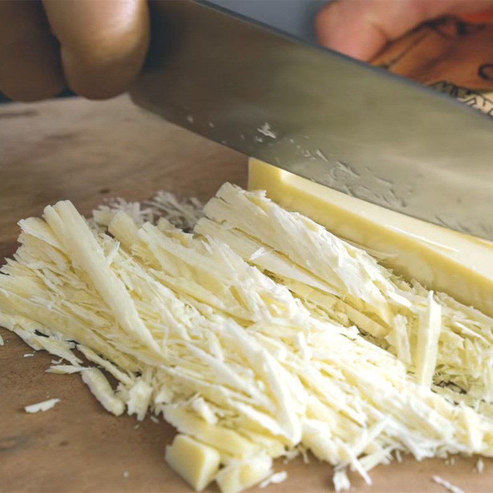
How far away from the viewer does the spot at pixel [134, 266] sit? 11.0 inches
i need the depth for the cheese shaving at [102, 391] 10.1 inches
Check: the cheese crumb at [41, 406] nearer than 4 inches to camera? no
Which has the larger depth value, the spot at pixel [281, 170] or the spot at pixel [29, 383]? the spot at pixel [281, 170]
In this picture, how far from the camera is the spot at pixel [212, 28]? 11.4 inches
